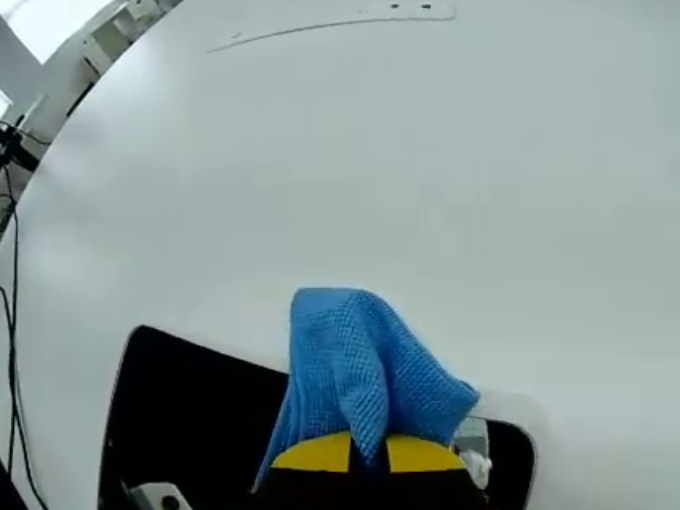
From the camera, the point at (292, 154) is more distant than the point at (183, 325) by 36 millimeters.
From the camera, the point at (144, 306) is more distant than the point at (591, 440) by 93 millimeters.
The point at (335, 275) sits 162 millimeters from the camera.
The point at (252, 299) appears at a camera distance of 169 millimeters.
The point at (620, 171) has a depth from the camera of 145 millimeters.
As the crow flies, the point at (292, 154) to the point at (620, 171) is 207 millimeters.
